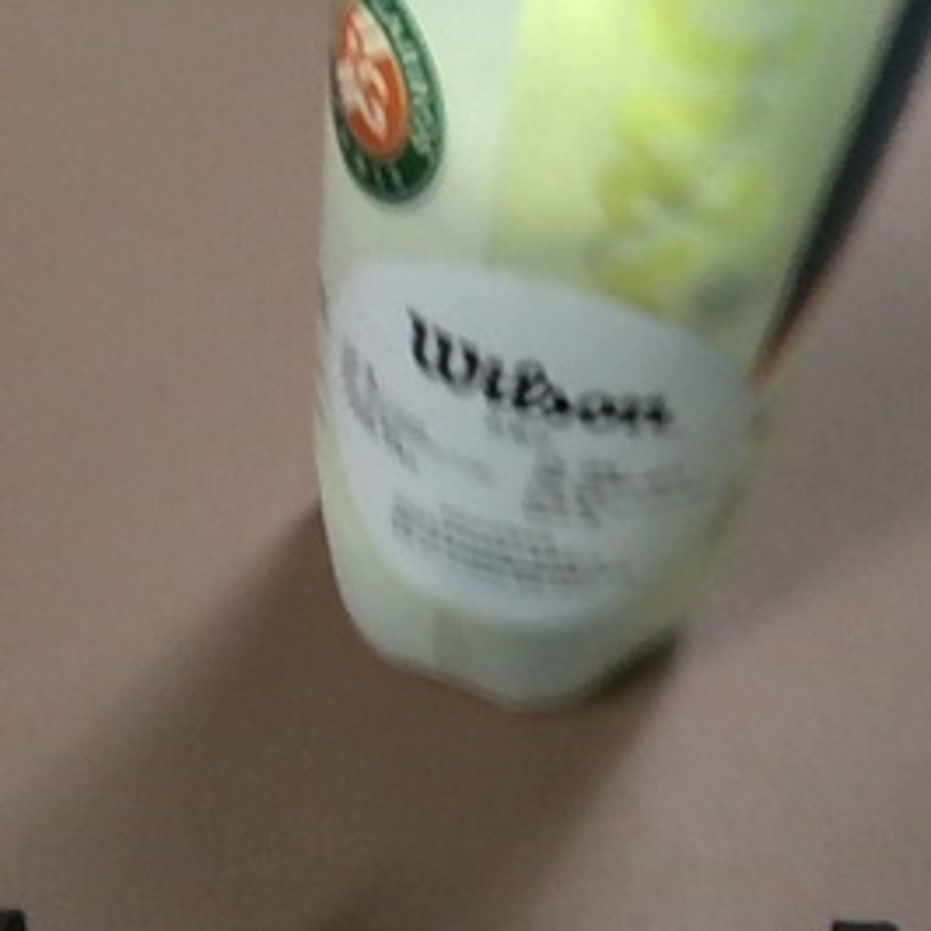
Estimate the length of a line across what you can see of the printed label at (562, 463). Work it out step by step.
Actual size: about 5.9 cm
Edge pixels: (326, 392), (715, 509)
Size in pixels = sqrt((715 - 326)^2 + (509 - 392)^2) = 406 px
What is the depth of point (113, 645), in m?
0.235
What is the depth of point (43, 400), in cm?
26.6
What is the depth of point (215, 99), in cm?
33.1
